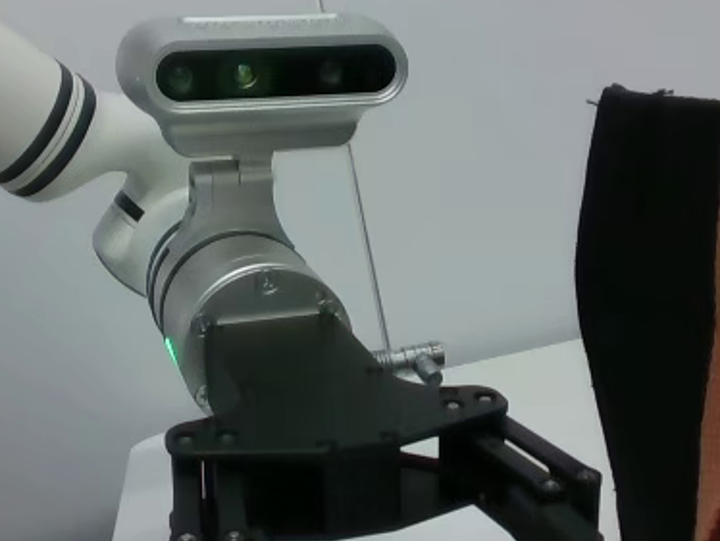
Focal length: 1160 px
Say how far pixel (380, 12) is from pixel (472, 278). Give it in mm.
Best guess: 197 mm.

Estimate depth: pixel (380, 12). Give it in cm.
It's 78.8 cm away.

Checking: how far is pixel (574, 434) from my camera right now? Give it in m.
0.659 m.

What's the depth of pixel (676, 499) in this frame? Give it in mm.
Close to 285 mm.

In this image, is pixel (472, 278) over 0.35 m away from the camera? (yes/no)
yes

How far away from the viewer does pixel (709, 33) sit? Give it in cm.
That's 82.5 cm.

